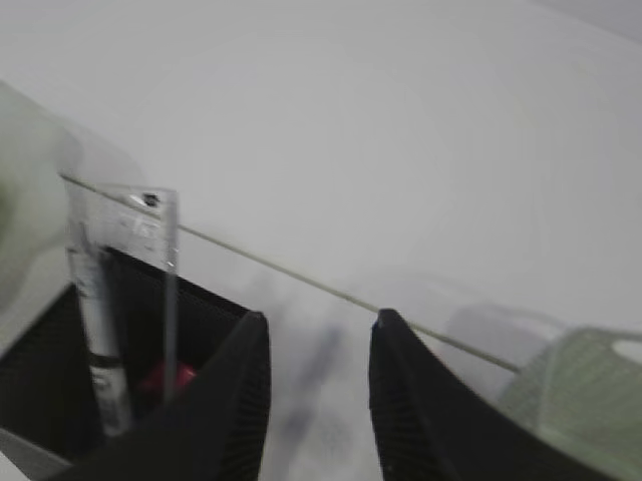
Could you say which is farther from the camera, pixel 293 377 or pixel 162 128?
pixel 162 128

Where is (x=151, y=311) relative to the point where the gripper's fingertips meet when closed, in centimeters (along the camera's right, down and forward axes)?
(-7.1, 1.3, 8.7)

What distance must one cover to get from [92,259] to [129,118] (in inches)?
9.74

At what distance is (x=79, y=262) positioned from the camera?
17.2 cm

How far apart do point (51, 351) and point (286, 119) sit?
0.296 metres

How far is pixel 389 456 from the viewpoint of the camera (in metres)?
0.101

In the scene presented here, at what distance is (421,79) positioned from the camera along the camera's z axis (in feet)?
1.713

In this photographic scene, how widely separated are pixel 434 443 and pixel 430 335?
0.276 metres

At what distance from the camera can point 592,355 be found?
261mm

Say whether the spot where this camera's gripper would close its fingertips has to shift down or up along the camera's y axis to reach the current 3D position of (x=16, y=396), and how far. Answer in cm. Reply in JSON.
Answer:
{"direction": "down", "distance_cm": 3.5}

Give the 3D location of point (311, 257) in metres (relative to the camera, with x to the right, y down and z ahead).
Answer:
(-0.008, 0.026, 0.350)

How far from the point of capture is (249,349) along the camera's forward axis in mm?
96

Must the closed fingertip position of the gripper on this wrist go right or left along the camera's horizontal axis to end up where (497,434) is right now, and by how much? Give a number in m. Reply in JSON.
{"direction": "right", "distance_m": 0.025}

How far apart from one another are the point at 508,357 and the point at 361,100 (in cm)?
26.8

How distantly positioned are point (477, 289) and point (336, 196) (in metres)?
0.128

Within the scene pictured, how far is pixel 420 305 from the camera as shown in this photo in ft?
1.133

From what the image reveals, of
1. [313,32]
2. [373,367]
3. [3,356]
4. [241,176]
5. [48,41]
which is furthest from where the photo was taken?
[313,32]

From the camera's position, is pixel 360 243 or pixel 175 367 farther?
pixel 360 243

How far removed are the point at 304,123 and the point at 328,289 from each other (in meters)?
0.169

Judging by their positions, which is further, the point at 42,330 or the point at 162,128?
the point at 162,128

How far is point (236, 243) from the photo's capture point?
34.3cm

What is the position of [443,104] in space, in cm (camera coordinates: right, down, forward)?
(12.3, -11.8, 50.1)

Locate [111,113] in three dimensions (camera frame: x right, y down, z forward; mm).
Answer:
(-167, -85, 393)

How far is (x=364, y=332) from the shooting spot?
12.68 inches

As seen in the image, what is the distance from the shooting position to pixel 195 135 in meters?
0.399

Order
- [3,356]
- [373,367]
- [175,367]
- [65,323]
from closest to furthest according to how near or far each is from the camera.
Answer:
[373,367] → [3,356] → [65,323] → [175,367]

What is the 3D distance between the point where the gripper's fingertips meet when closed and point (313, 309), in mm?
205
